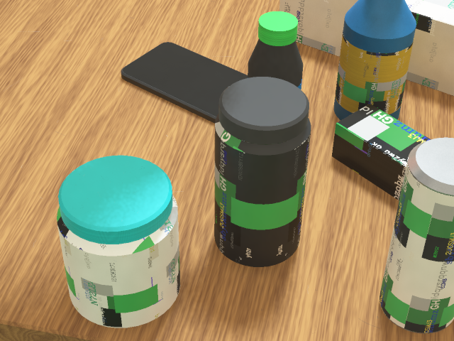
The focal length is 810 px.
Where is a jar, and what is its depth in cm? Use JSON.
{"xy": [260, 170], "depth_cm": 52.6}
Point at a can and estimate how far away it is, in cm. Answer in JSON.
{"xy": [423, 243], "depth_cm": 49.4}
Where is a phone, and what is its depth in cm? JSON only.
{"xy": [182, 78], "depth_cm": 76.6}
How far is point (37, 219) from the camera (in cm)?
62.9
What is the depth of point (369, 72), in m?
0.683
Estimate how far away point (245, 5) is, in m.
0.891
